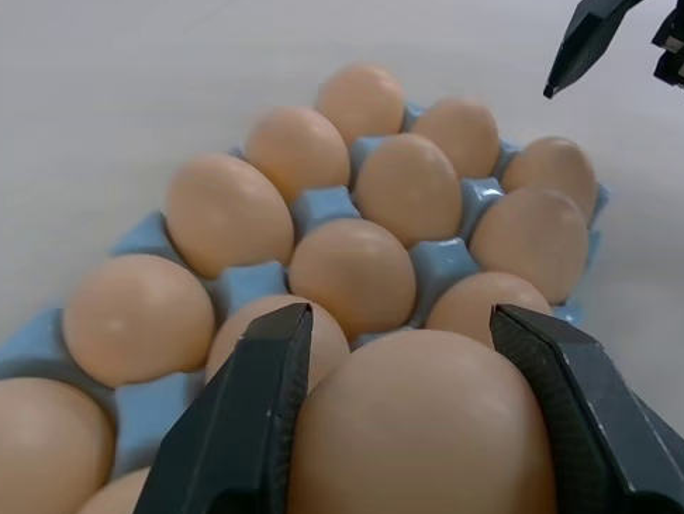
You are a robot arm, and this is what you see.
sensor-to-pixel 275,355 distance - 74 mm
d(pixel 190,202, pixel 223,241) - 18 mm
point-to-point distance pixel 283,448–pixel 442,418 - 20 mm
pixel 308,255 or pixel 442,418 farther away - Pixel 308,255
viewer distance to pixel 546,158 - 228 mm
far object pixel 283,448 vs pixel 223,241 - Pixel 223,241
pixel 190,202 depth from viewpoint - 191 mm
